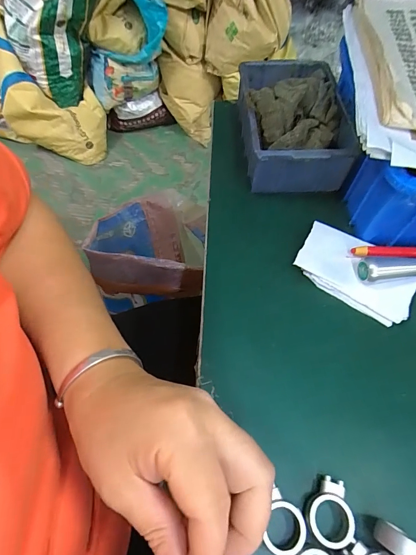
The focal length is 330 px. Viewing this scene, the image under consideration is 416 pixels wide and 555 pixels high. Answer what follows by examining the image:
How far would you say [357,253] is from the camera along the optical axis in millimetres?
271

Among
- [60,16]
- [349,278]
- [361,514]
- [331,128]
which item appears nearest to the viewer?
[361,514]

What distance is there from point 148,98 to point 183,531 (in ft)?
5.032

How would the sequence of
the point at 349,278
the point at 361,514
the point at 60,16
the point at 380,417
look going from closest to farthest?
the point at 361,514
the point at 380,417
the point at 349,278
the point at 60,16

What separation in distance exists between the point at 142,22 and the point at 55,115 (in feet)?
1.560

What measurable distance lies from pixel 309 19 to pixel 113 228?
4.523 ft

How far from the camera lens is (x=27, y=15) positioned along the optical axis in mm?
1205

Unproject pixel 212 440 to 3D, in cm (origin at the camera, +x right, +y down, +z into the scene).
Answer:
(0.2, 7.6, 15.2)

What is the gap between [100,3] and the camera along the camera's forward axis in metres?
1.139

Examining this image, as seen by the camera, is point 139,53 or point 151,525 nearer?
point 151,525

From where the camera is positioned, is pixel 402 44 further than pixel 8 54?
No

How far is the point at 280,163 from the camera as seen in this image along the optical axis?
0.924ft

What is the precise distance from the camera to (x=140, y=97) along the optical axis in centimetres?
136.9

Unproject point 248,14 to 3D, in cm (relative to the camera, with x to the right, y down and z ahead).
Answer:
(13.1, -85.9, 106.0)

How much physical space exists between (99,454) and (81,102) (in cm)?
150.1

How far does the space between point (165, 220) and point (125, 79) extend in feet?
3.239

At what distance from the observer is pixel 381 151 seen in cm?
21.6

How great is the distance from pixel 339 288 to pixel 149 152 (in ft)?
4.507

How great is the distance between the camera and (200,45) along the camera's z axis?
4.119 ft

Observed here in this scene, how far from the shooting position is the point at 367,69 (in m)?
0.260

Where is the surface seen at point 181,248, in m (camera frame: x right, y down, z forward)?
(-0.055, -0.060, 0.672)

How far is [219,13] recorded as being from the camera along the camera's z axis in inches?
43.34

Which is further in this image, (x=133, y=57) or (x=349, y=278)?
(x=133, y=57)
